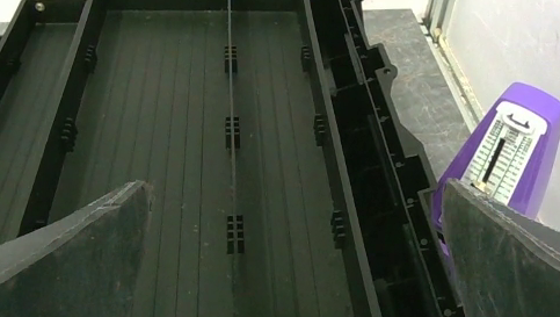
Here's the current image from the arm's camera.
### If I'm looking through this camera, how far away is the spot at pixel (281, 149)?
29.2 cm

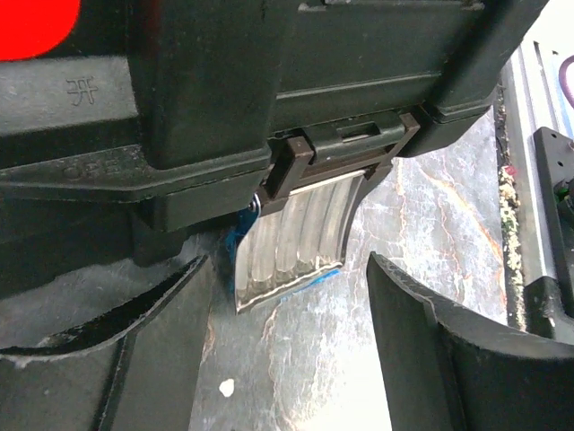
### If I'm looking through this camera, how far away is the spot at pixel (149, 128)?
7.9 cm

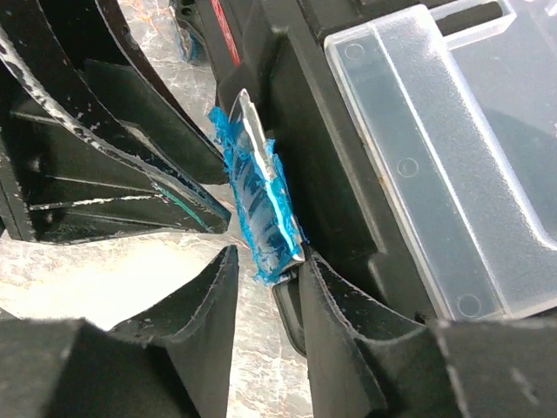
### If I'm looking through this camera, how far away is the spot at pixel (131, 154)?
13.2 cm

